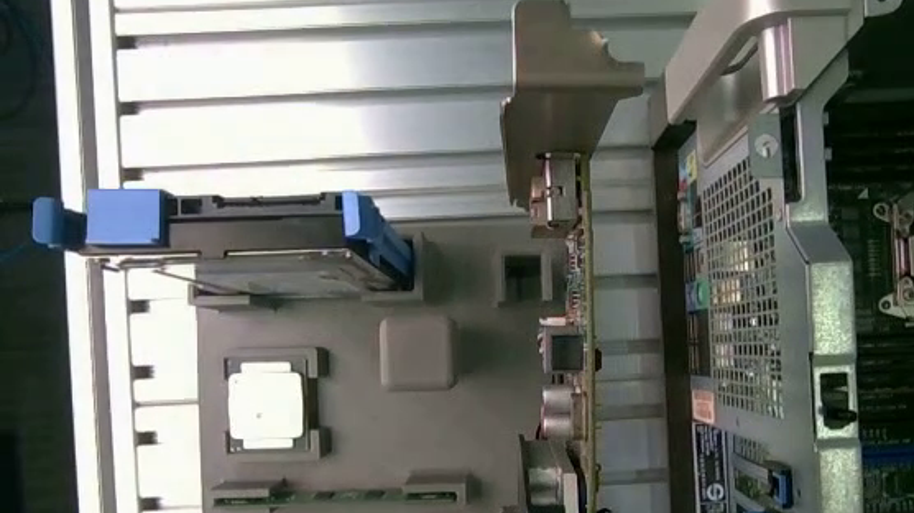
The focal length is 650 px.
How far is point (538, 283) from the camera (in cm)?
36.9
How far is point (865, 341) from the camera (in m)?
0.38
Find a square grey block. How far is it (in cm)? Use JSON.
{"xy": [415, 339], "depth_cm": 25.1}
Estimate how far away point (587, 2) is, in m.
0.40
